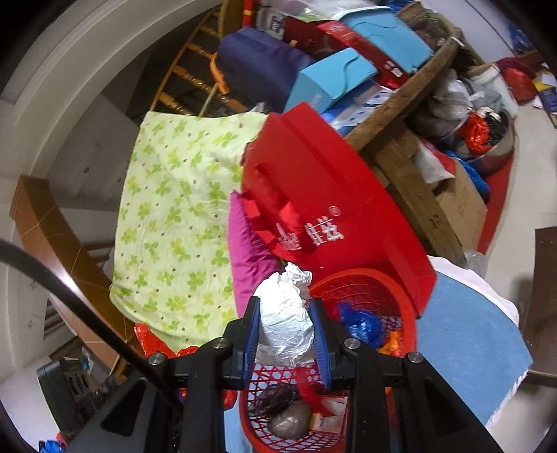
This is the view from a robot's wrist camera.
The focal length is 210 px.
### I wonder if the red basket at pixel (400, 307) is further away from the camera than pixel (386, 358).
yes

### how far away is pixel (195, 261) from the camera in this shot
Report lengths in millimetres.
1130 millimetres

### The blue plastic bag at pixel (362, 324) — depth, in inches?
9.0 inches

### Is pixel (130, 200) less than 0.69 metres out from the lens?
no

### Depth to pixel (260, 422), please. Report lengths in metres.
0.193 metres

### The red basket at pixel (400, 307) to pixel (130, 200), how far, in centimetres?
147.8 centimetres

